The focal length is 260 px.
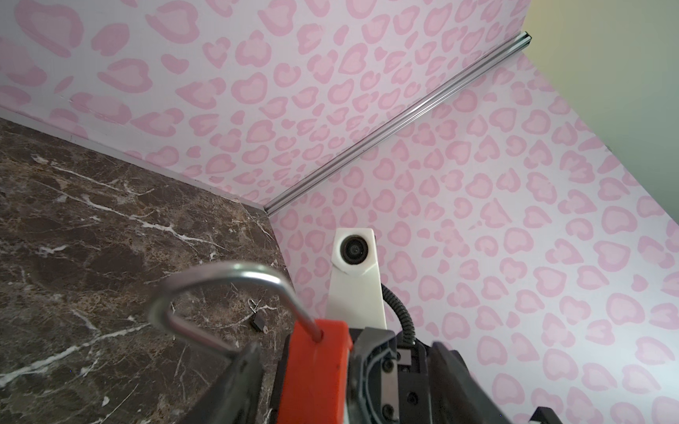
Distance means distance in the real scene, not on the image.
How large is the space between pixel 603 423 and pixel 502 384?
0.663ft

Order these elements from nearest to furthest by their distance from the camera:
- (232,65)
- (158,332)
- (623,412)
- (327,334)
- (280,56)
(327,334)
(158,332)
(232,65)
(280,56)
(623,412)

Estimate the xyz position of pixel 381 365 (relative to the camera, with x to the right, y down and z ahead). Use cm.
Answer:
(2.6, 8.8, 16.4)

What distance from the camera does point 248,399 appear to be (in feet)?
0.264

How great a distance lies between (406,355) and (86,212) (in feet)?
1.487

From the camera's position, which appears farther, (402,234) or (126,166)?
(402,234)

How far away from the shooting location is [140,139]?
0.498 metres

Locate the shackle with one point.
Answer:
[227,267]

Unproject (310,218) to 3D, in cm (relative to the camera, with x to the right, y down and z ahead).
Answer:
(-10.0, 1.9, 91.0)

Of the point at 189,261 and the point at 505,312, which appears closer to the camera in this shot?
the point at 189,261

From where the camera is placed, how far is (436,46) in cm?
66.6

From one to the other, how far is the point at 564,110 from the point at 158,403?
1.065 m

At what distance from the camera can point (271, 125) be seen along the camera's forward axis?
63.0 centimetres

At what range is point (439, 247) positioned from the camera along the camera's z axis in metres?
0.771

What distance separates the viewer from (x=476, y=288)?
72.6 centimetres

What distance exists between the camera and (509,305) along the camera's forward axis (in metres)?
0.696

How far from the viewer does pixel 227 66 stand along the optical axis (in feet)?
1.525

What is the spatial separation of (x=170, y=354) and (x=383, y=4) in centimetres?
67.1
